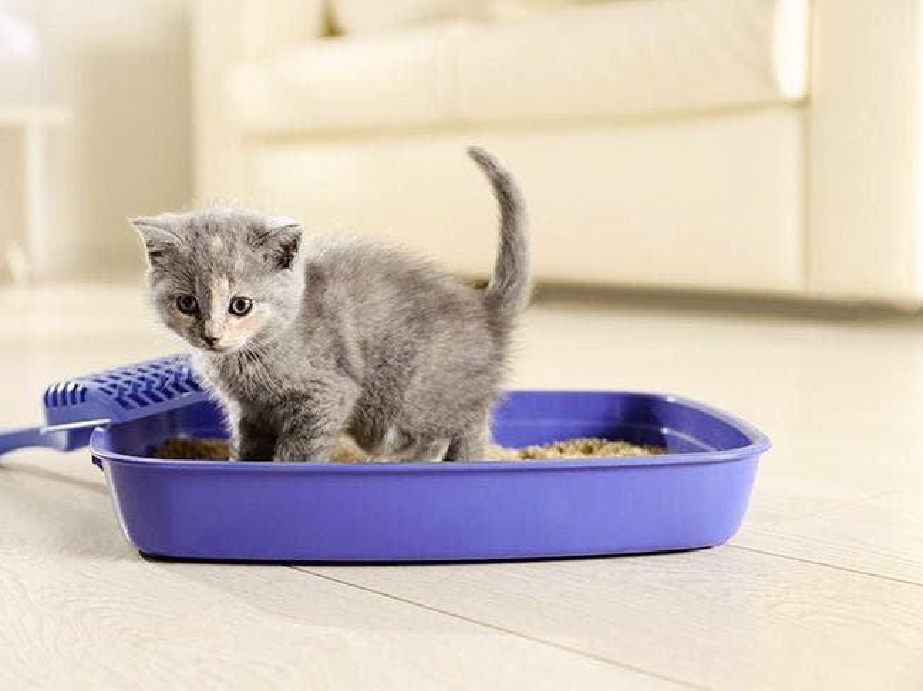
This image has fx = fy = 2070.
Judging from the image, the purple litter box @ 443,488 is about thirty-three centimetres long.
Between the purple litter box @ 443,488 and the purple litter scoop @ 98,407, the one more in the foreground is the purple litter box.
